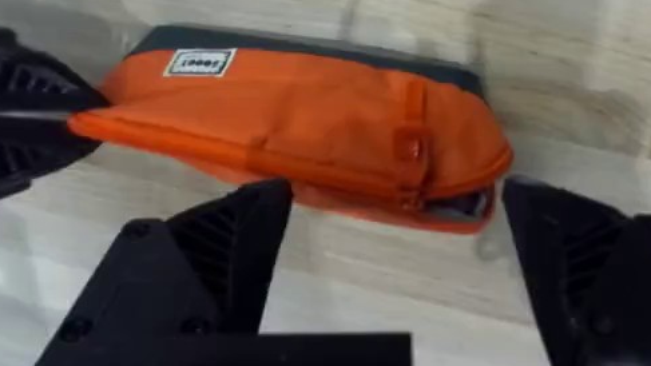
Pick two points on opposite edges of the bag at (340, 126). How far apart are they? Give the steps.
Actual span ≈ 22.8 cm
Edges: (106, 79), (509, 161)
Span in pixels = √((509 - 106)² + (161 - 79)²) = 411 px
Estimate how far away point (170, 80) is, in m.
0.260
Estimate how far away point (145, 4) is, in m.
0.307
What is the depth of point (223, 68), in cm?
26.1
